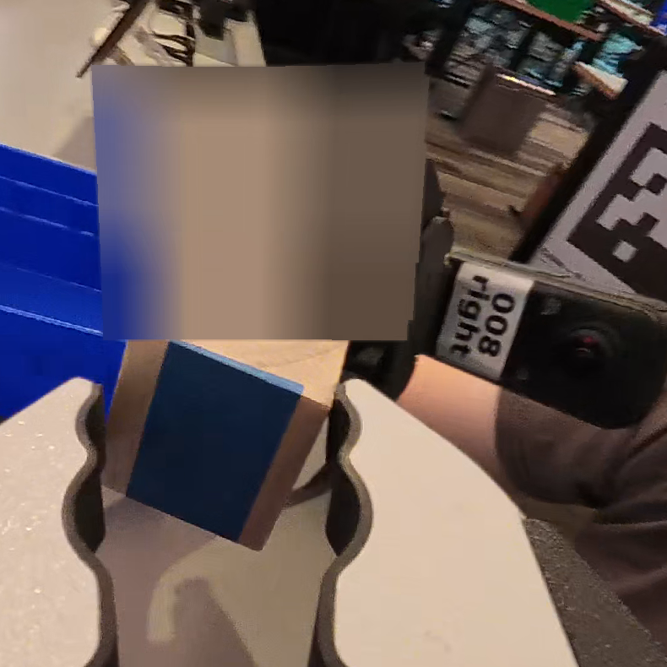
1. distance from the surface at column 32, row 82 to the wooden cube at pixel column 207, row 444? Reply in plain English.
Close to 1043 millimeters.
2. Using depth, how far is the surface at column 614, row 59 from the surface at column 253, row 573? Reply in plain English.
Close to 6036 millimeters.
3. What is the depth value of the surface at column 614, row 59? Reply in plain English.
Depth: 5732 millimeters.
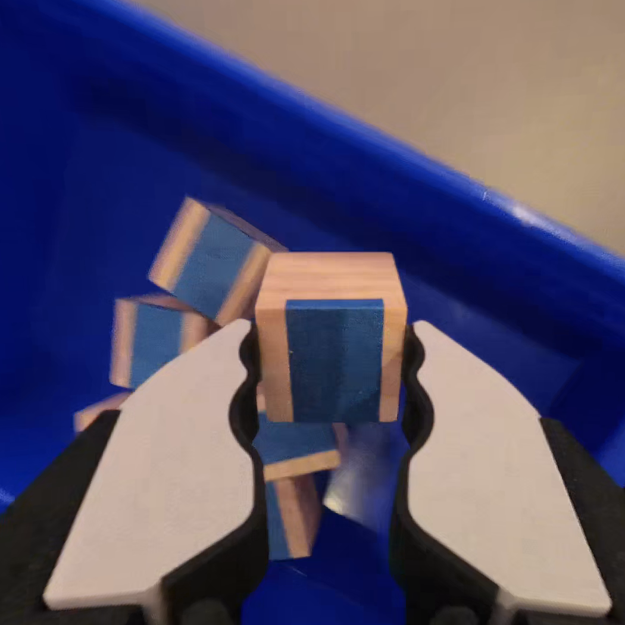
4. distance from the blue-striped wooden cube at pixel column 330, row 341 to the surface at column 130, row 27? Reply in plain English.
Close to 98 millimeters.
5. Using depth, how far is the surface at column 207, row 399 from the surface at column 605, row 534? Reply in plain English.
Close to 72 millimeters.
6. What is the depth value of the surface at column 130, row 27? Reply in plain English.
Depth: 137 millimeters.
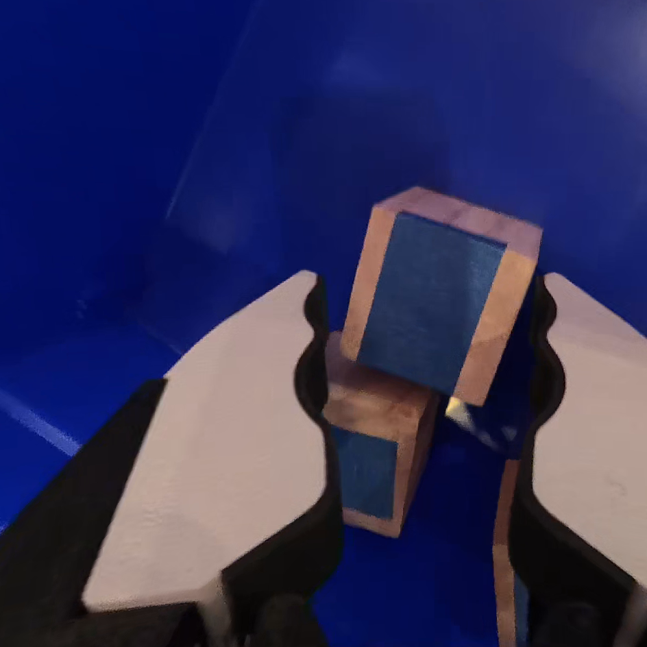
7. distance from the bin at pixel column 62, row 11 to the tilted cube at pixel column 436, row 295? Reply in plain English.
Close to 92 millimeters.
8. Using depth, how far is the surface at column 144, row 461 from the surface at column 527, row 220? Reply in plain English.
Close to 112 millimeters.
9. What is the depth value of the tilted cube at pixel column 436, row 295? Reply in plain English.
Depth: 122 millimeters.
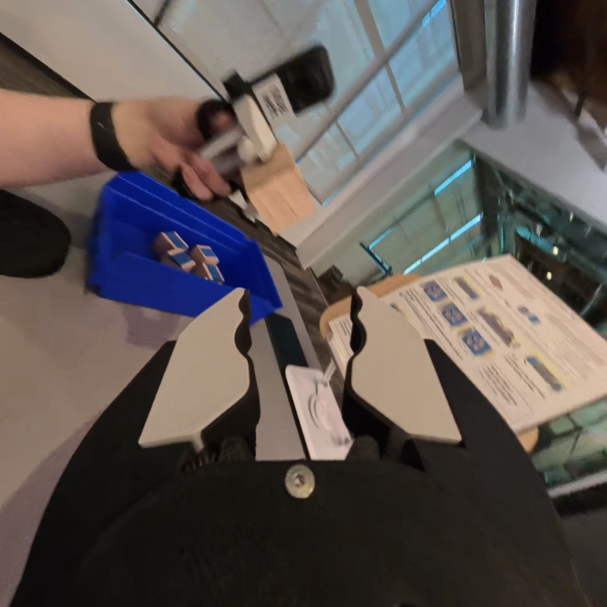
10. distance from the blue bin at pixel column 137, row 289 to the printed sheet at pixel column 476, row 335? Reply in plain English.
Close to 540 millimeters.
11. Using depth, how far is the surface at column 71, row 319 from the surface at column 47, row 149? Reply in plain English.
Close to 182 millimeters.
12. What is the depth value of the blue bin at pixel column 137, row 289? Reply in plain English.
Depth: 354 millimeters.
